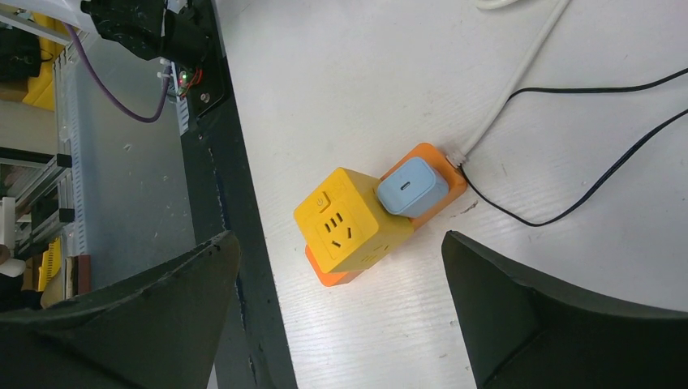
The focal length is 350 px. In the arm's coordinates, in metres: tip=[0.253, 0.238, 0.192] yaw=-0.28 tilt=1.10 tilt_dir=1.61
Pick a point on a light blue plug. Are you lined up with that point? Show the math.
Light blue plug: pixel (414, 188)
Going straight down, the gripper lands at: (452, 241)
Error right in the image ≈ -0.005 m
Error up in the image ≈ 0.036 m
Image right, in the arm's axes = (cos(yaw), sin(yaw)) = (cos(-0.28), sin(-0.28)) = (0.961, -0.276)
Image up, in the arm's axes = (-sin(yaw), cos(yaw)) = (0.276, 0.961)
Move = error right × image right + error up × image up = -0.005 × (0.961, -0.276) + 0.036 × (0.276, 0.961) = (0.005, 0.036) m
Goal = tip + move = (0.253, 0.238) + (0.005, 0.036) = (0.258, 0.274) m
Length of the move = √(0.005² + 0.036²) = 0.036 m
Lined up (within 0.02 m)? 0.036 ≥ 0.02, so no
